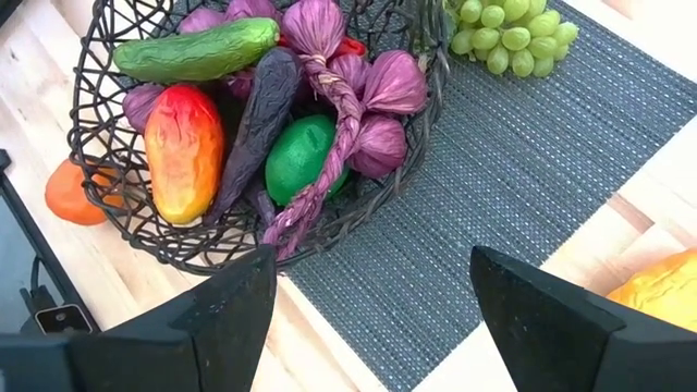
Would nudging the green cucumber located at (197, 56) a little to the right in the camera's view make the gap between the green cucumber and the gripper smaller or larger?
smaller

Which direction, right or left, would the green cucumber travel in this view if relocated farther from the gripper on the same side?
left

